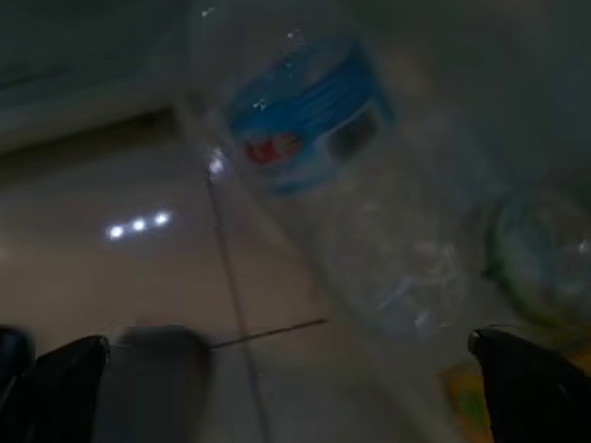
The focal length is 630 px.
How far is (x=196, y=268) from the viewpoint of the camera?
26.64 inches

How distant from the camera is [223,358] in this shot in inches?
25.97

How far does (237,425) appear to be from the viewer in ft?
2.12

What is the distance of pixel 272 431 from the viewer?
0.65m

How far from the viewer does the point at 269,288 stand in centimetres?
67.5

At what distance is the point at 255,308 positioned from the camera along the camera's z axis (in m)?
0.67

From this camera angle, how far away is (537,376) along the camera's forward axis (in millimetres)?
94
